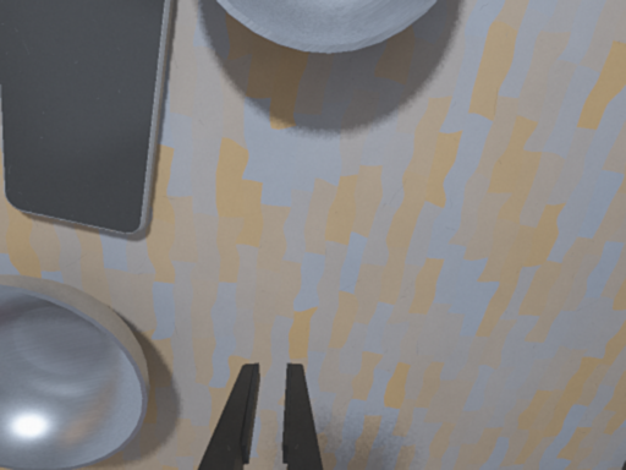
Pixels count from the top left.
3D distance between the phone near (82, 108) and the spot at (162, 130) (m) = 0.039
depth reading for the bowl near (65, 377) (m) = 0.268
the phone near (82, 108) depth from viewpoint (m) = 0.192
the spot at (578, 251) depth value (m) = 0.254
